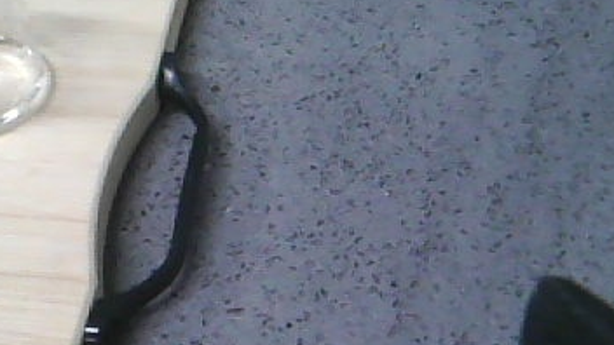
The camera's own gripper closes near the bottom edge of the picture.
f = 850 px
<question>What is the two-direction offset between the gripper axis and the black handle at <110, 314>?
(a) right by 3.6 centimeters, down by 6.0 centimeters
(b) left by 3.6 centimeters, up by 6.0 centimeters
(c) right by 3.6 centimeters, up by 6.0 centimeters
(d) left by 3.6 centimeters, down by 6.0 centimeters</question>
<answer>(d)</answer>
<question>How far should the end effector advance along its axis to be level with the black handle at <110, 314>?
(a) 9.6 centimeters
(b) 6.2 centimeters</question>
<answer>(a)</answer>
